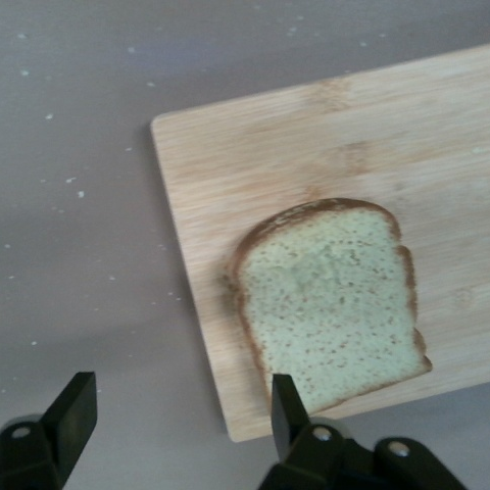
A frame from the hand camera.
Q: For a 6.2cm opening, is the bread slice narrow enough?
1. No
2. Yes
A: 1
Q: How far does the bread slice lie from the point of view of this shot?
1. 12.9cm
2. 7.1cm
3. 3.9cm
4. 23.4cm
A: 4
